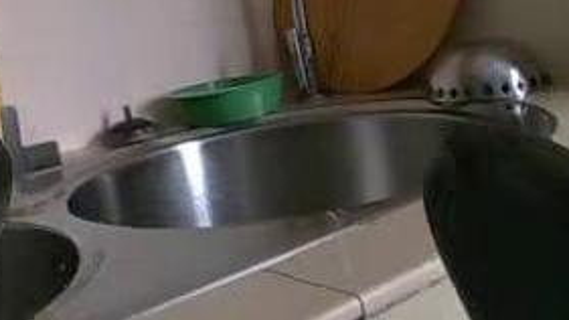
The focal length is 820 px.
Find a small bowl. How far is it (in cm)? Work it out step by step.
Location: (233, 100)
Edges: (168, 111), (282, 92)
Size in pixels = √((282 − 168)² + (111 − 92)²) = 116 px
Physical size ≈ 13.3 cm
Distance = focal length × physical size / size in pixels = 820 × 13.3 / 116 = 94.0 cm
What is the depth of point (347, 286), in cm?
38.6
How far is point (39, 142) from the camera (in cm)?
90.1
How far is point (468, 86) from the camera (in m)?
0.814
